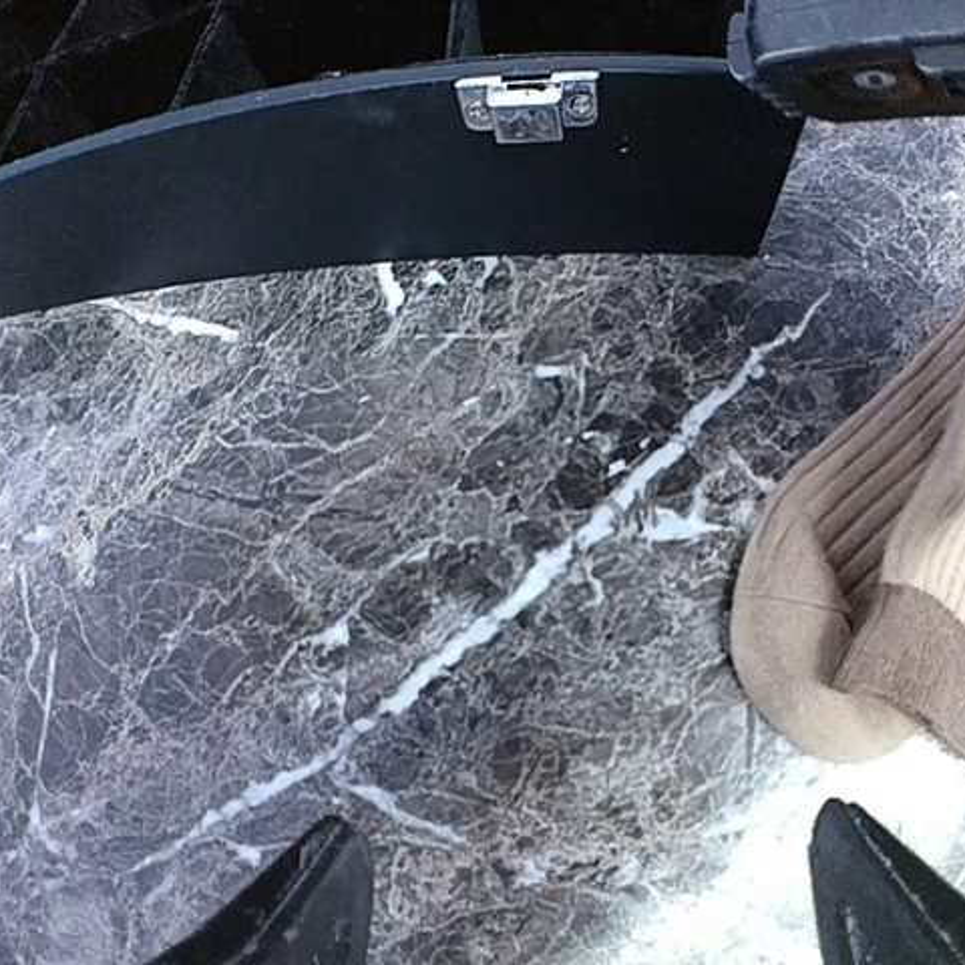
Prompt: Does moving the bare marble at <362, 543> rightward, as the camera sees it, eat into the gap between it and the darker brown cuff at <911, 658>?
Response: Yes

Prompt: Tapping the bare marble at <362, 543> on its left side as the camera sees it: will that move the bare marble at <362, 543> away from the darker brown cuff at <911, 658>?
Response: No

